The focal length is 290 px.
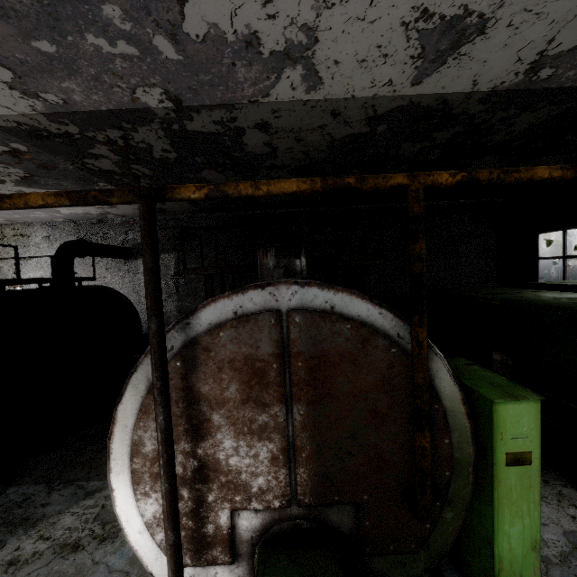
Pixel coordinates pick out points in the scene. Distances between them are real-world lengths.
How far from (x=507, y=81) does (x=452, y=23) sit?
2.09 metres

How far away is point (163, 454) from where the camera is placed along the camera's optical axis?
2285 millimetres

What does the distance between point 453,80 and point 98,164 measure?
27.0ft

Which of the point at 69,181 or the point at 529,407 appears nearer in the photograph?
the point at 529,407

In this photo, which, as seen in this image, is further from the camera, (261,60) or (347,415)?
(261,60)

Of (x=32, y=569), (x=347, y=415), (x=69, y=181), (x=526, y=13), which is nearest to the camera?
(x=347, y=415)

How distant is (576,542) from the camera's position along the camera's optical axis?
388 cm

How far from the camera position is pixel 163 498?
7.58 feet

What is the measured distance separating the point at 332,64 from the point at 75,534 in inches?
320

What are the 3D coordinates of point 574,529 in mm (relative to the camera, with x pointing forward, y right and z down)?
(4059, 4027, 3393)

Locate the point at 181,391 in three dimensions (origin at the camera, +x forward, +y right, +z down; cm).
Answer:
(275, -102, 99)

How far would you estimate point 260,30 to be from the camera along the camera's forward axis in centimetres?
367

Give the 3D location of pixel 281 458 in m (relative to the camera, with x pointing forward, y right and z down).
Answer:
(2.80, -0.07, 1.65)

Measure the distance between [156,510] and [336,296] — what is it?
108 inches

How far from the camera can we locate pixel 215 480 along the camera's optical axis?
9.20ft

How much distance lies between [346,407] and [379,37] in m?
4.70

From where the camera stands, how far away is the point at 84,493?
526cm

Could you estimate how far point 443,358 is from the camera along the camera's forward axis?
2811 millimetres

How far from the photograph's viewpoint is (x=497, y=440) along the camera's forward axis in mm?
2867

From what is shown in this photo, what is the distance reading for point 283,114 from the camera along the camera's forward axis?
5633 millimetres

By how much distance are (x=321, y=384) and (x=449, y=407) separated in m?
1.29

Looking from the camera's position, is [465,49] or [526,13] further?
[465,49]

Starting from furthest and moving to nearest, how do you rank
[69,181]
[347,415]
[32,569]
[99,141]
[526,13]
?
[69,181]
[99,141]
[32,569]
[526,13]
[347,415]
